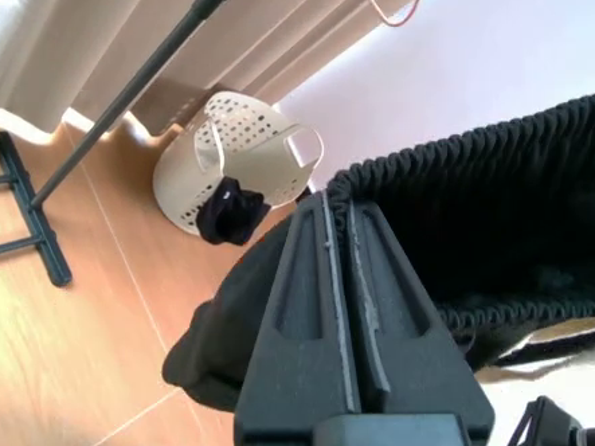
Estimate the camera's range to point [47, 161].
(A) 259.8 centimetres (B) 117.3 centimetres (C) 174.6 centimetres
B
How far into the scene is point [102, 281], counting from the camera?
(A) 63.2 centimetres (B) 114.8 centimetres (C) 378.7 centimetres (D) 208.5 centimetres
B
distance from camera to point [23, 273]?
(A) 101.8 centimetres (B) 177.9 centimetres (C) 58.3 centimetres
A
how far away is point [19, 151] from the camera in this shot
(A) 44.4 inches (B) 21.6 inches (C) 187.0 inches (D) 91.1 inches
A
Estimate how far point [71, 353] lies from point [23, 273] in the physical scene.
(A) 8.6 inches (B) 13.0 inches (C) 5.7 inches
A
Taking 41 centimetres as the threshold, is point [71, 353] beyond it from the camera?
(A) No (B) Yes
B
